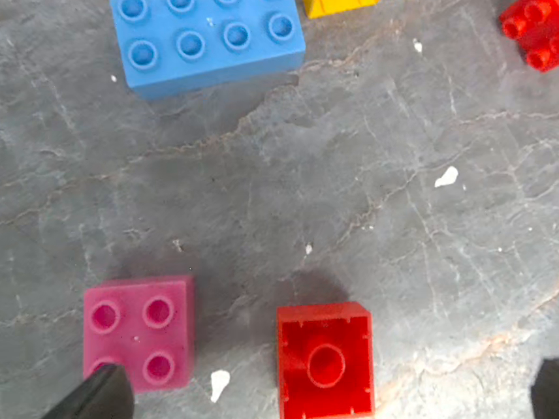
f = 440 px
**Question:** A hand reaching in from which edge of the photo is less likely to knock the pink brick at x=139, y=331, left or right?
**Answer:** right

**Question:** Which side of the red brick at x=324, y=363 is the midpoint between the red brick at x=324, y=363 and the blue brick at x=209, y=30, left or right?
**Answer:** left

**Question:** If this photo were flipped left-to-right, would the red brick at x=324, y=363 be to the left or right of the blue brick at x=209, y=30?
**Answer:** left

